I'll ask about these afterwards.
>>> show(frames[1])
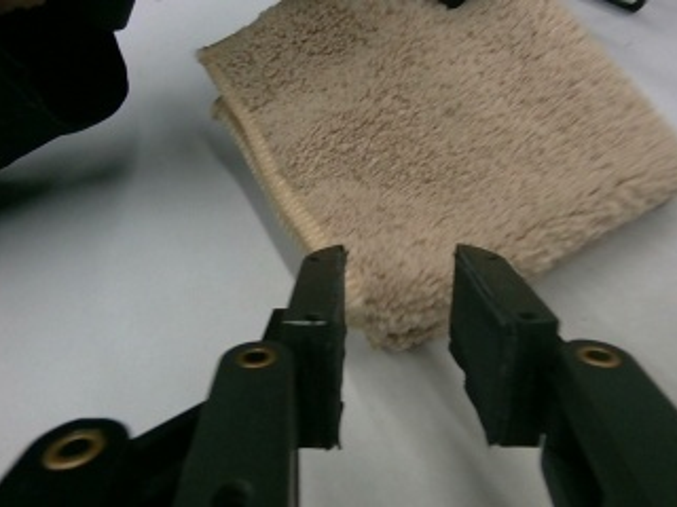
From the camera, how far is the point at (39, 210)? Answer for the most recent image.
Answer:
approx. 0.215 metres
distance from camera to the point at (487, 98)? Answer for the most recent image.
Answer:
approx. 0.166 metres
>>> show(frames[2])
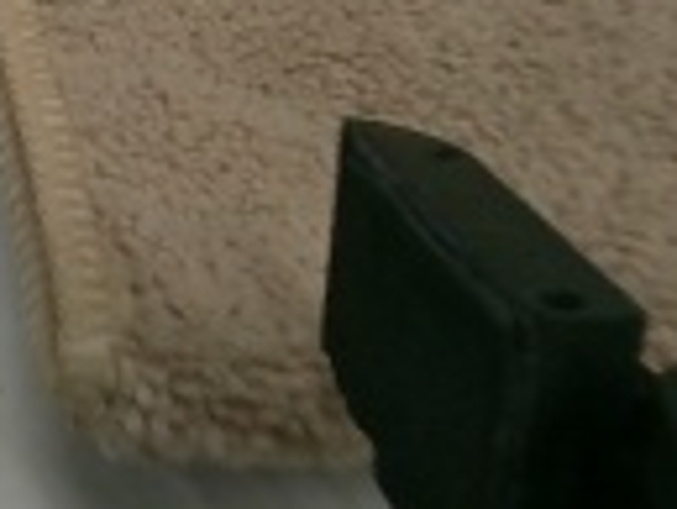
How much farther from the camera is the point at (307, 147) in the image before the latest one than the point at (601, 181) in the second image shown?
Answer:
0.036 metres
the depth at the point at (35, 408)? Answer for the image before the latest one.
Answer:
approx. 0.154 metres
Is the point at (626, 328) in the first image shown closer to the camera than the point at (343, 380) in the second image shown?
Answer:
nope
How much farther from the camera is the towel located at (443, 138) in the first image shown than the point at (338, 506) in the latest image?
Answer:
0.023 metres
